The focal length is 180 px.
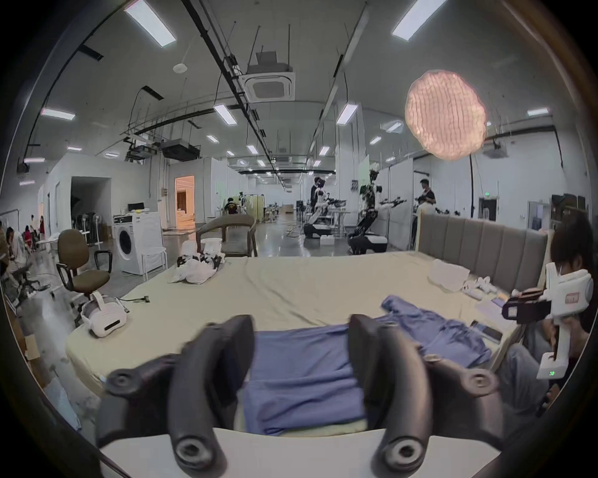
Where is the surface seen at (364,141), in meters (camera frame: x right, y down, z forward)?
(2.475, -3.749, 5.816)

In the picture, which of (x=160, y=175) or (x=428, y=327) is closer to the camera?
(x=428, y=327)

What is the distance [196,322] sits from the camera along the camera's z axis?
49.3 centimetres

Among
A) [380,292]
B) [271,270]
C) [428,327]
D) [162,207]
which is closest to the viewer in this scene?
[428,327]

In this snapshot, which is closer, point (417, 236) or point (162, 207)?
point (417, 236)

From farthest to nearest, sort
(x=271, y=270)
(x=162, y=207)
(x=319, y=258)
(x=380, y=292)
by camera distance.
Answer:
(x=162, y=207)
(x=319, y=258)
(x=271, y=270)
(x=380, y=292)

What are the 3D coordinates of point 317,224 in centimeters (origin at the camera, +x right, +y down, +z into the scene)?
(47.6, -40.5, 467.0)

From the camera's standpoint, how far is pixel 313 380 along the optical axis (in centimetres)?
31.0

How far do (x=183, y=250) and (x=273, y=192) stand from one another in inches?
286.90

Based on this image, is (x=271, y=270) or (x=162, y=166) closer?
(x=271, y=270)

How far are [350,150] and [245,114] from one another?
3918 millimetres

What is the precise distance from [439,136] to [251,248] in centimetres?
206.4

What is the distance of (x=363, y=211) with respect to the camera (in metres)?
3.041

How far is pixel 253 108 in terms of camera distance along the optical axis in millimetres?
5823

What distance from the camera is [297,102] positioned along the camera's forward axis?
5551 mm

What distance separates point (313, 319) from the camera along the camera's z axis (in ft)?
1.836

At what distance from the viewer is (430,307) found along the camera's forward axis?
551 mm

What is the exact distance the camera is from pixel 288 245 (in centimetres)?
398.9

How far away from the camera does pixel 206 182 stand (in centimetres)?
639.5

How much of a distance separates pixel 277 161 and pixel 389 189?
20.056 feet

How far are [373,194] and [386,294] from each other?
2.488 m

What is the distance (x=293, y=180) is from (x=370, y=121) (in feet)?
14.774

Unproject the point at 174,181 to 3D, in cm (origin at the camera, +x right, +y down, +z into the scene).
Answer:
(-535.8, -247.4, 609.9)
